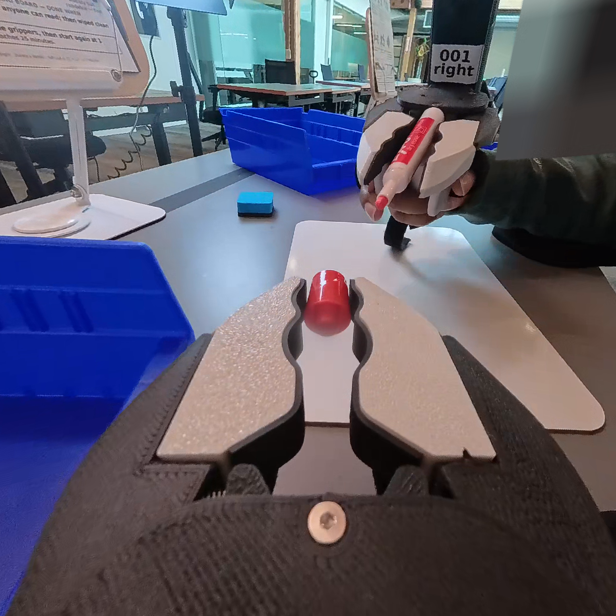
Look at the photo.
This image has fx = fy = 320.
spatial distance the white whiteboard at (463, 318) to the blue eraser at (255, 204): 12.5 inches
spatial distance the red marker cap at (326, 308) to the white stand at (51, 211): 18.2 inches
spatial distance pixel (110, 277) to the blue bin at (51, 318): 1.8 inches
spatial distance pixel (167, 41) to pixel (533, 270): 251.8 inches
